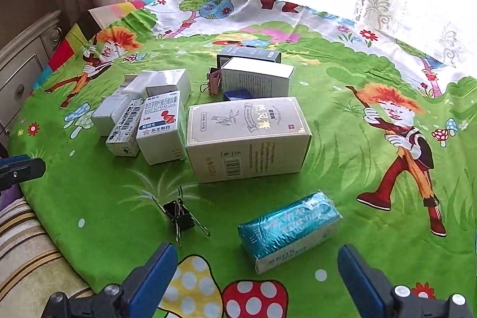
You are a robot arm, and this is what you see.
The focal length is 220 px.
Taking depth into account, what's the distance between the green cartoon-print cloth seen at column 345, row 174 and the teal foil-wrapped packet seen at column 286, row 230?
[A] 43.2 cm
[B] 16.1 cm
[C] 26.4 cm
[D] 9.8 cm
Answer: [D] 9.8 cm
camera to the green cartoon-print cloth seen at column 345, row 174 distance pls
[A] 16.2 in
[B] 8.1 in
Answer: [B] 8.1 in
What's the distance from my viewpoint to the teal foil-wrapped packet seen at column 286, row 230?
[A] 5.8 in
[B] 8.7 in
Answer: [A] 5.8 in
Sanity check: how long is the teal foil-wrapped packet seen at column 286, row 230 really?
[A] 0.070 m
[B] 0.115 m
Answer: [A] 0.070 m
